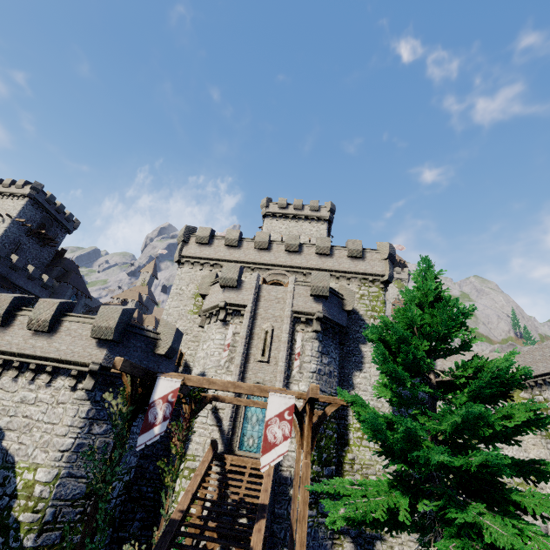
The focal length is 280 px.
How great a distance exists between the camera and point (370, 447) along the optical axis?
63.2ft

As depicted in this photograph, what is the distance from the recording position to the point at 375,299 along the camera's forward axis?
24716 millimetres

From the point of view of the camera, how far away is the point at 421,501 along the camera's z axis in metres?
5.86

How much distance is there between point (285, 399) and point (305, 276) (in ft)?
58.9

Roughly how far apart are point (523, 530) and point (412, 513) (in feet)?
7.75

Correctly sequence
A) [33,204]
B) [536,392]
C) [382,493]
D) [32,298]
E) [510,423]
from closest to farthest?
[510,423]
[382,493]
[32,298]
[536,392]
[33,204]

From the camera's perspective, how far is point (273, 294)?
21.6 m

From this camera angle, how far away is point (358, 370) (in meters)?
21.8

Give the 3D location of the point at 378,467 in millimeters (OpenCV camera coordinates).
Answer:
(6826, 12654, 18213)

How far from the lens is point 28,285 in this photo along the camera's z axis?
43.5 metres

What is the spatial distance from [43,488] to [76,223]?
58.3m

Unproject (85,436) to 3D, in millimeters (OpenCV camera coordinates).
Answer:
(-9645, 8250, 14144)

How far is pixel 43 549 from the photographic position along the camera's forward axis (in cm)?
1211

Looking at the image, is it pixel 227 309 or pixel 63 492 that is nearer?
pixel 63 492

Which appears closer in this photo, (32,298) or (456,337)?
(456,337)

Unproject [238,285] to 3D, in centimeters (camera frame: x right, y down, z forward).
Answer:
(-285, 87, 2155)

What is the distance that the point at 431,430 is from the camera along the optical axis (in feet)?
20.8

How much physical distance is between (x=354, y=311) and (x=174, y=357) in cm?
1496

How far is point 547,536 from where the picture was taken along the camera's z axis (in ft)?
14.9

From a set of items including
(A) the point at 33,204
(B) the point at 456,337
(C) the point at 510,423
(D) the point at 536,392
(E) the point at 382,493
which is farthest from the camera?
(A) the point at 33,204

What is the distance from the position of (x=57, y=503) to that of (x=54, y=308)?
379 inches

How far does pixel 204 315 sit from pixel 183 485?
11.1 m

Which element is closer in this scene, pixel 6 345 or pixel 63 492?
pixel 63 492
